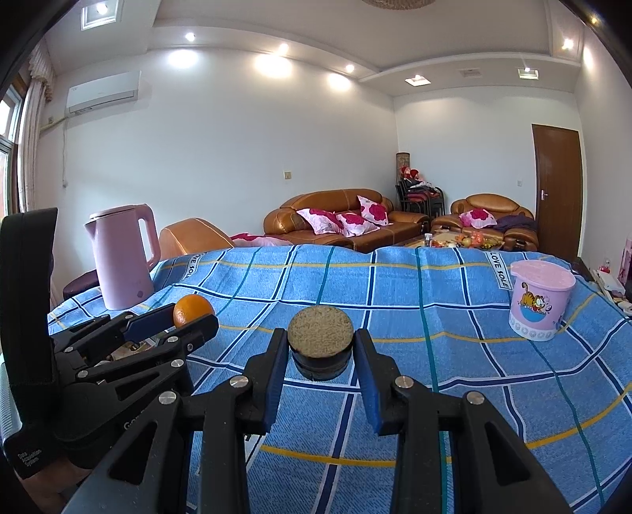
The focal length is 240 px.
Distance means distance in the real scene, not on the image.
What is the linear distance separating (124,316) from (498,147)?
4.433m

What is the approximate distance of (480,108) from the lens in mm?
2652

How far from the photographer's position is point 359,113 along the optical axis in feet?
10.716

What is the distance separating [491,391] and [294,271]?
0.350 metres

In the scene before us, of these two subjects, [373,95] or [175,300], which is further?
[373,95]

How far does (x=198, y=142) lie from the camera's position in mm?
1986

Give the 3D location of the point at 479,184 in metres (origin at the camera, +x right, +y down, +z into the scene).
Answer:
(2.613, -1.436, 3.133)

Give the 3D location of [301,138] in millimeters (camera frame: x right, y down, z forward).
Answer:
(-224, -1694, 2733)

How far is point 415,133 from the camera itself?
3668mm

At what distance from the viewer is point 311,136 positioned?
282.5 centimetres

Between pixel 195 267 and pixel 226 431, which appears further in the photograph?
pixel 195 267

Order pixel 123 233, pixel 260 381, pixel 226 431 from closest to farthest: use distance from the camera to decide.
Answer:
pixel 226 431
pixel 260 381
pixel 123 233

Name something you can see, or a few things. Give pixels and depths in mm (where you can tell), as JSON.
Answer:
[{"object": "white wall", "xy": [221, 131], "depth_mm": 2103}, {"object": "window", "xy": [10, 131]}]

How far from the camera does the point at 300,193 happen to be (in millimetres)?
2903

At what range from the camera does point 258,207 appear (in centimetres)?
258.8

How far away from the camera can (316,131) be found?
2.854 meters

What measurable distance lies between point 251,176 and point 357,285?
8.090 ft

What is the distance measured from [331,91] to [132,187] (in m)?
2.923
